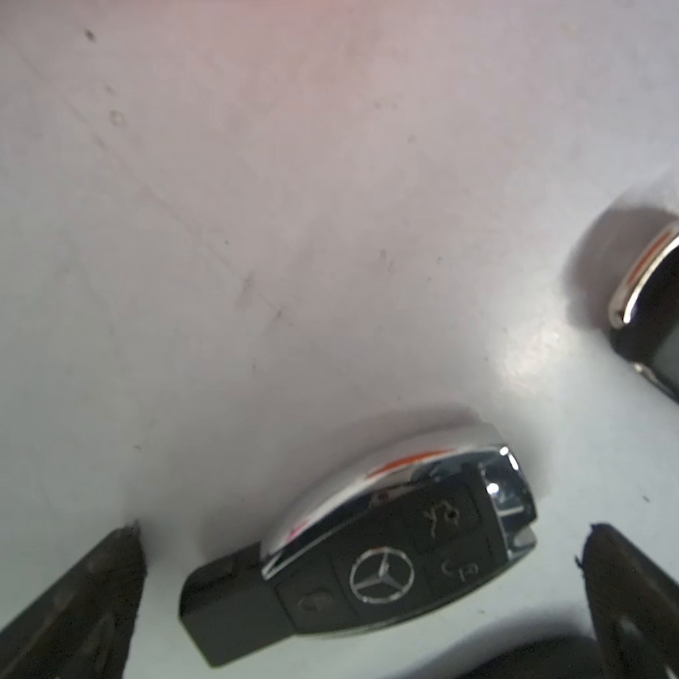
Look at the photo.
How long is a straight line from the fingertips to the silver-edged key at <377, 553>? 0.8cm
